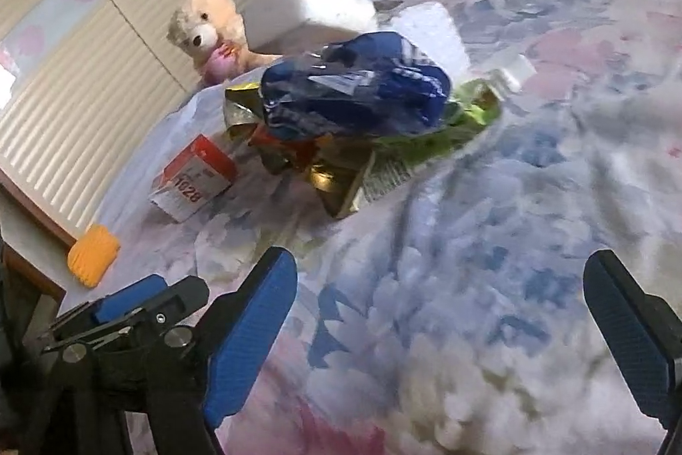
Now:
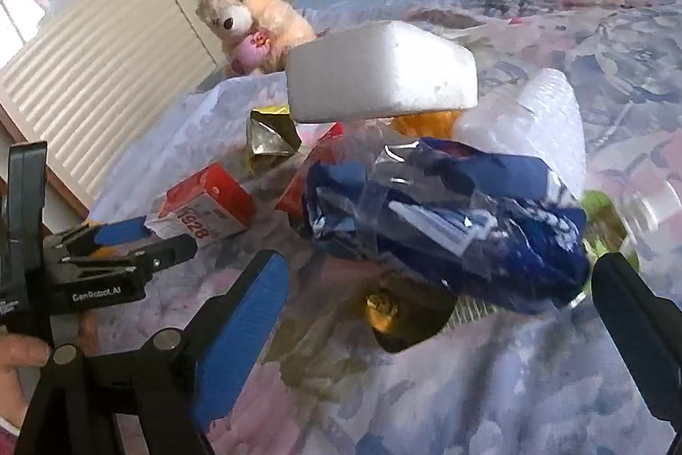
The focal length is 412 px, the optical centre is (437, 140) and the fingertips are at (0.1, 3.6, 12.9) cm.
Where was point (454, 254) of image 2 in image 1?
[347, 95]
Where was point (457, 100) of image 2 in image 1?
[356, 25]
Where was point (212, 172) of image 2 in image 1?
[199, 141]
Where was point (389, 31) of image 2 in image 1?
out of view
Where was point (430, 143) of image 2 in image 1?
[334, 44]
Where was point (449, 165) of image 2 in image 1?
[343, 50]
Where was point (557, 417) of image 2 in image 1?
[460, 233]
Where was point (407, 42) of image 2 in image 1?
out of view
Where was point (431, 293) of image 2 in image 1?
[351, 149]
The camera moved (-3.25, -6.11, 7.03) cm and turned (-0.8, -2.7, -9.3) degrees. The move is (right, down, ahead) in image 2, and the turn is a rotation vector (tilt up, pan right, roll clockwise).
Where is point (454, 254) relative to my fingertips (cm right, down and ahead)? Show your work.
In image 1: (347, 95)
Lens distortion: small
Without the rotation = (347, 95) rotated by (0.8, 2.7, 9.3) degrees = (376, 77)
Parallax in y = 77 - 254 = -177 px
Pixels from centre = 77 - 140 = -63 px
Depth = (focal length * move down - pixels from centre * move ahead) / parallax = (412 * (-6.11) - (-63) * 7.03) / (-177) = (-2517.32 - (-442.89)) / (-177) = -2074.43 / (-177) = 11.7 cm
Right of the camera = (x - centre x) * depth / focal length = (454 - 437) * 11.7 / 412 = 0.5 cm
Down from the camera = (y - centre y) * depth / focal length = (254 - 140) * 11.7 / 412 = 3.2 cm
Offset = (right, down, depth) - fingertips = (0.5, 3.2, 11.7) - (0.1, 3.6, 12.9) = (0.4, -0.4, -1.2) cm
Between the fingers? yes
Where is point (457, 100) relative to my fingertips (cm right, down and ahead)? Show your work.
In image 1: (356, 25)
Lens distortion: too large to triangulate
Depth by eye ~ 15.7 cm
Right of the camera = (x - centre x) * depth / focal length = (457 - 437) * 15.7 / 412 = 0.8 cm
Down from the camera = (y - centre y) * depth / focal length = (100 - 140) * 15.7 / 412 = -1.5 cm
Offset = (right, down, depth) - fingertips = (0.8, -1.5, 15.7) - (0.1, 3.6, 12.9) = (0.7, -5.1, 2.8) cm
Between the fingers? no
